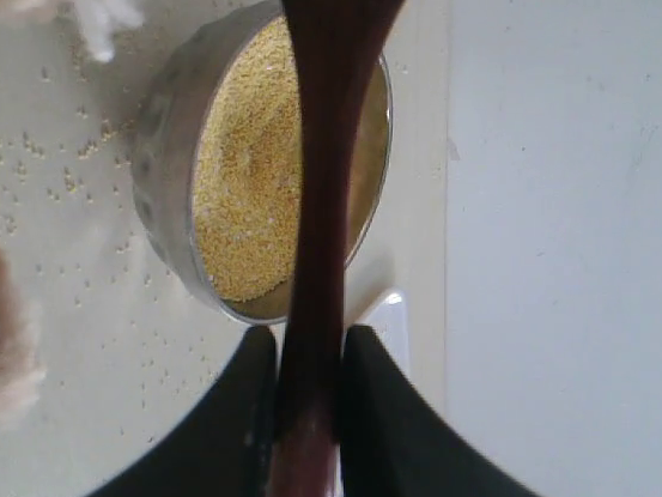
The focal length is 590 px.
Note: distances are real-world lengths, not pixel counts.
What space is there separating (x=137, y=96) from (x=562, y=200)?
35.9 centimetres

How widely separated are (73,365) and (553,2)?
1.238ft

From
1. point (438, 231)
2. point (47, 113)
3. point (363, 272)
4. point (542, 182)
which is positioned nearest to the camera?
point (47, 113)

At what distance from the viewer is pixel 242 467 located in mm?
72

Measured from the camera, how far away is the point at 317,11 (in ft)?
0.316

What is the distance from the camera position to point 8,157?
20.8 centimetres

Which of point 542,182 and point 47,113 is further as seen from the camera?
point 542,182

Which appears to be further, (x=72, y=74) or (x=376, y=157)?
(x=376, y=157)

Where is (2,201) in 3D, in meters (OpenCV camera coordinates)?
(-0.118, -0.017, 0.211)

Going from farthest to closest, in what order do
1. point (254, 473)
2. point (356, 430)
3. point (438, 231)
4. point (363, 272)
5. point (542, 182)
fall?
point (438, 231)
point (542, 182)
point (363, 272)
point (356, 430)
point (254, 473)

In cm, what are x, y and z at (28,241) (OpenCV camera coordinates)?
(-11.5, -0.3, 22.3)

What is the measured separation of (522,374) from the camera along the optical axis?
607mm

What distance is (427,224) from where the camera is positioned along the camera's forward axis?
0.533 m

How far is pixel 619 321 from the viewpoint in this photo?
50.4 cm

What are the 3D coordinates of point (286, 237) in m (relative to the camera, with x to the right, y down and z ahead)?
(-0.022, -0.005, 0.289)

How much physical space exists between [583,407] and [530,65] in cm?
32.8

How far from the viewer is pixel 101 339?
264 millimetres

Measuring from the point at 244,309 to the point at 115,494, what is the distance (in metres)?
0.195

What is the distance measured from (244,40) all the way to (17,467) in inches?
7.71

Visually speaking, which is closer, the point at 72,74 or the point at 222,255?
the point at 72,74

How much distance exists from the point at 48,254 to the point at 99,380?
69 millimetres

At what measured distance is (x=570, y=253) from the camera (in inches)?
19.77

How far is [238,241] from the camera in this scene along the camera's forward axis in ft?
0.836
